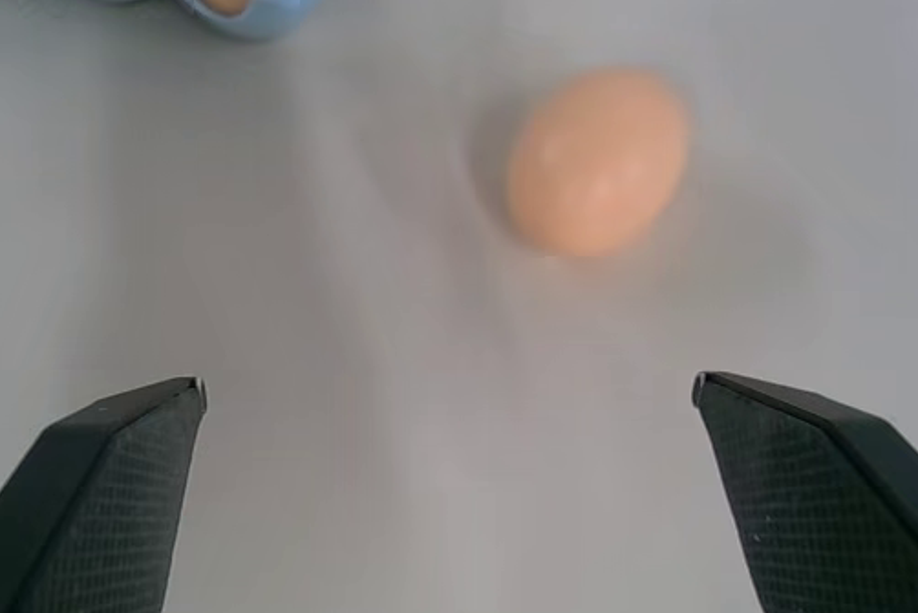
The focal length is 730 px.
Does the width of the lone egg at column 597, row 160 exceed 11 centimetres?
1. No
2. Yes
1

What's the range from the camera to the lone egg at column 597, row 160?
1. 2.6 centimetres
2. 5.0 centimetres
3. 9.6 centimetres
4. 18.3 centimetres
4

